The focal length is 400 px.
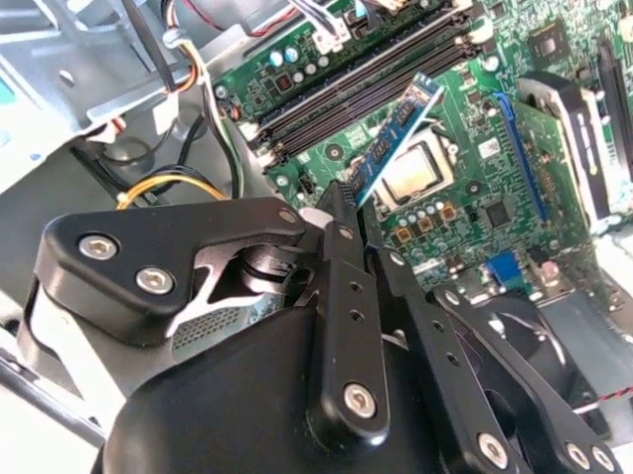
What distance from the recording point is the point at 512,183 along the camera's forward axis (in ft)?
0.94

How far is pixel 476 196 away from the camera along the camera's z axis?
29.4 centimetres

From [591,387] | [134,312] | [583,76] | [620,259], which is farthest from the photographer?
[620,259]

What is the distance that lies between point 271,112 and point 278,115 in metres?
0.01

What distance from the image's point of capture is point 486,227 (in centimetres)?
30.7

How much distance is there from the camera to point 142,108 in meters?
0.27

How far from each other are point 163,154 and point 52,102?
6.61 inches

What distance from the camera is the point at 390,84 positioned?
9.85 inches

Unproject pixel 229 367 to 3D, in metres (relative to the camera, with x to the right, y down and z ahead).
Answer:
(-0.015, 0.022, 0.068)

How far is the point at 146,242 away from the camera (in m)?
0.08

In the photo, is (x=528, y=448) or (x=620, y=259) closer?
(x=528, y=448)

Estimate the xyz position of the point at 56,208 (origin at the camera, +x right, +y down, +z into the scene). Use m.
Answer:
(-0.164, -0.018, 0.245)

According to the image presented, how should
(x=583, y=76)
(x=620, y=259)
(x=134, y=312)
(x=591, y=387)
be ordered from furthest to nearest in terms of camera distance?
1. (x=620, y=259)
2. (x=583, y=76)
3. (x=591, y=387)
4. (x=134, y=312)

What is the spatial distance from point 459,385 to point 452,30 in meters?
0.22

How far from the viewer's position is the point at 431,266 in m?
0.33

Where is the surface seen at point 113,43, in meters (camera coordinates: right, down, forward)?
(-0.093, -0.089, 0.178)

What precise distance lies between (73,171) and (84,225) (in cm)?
23.0

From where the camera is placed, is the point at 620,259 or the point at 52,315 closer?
the point at 52,315

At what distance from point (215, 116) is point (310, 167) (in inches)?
2.91

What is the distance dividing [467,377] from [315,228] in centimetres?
6.7

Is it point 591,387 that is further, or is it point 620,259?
point 620,259

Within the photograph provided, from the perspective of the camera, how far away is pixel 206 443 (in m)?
0.06

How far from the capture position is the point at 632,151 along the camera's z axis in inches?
10.35
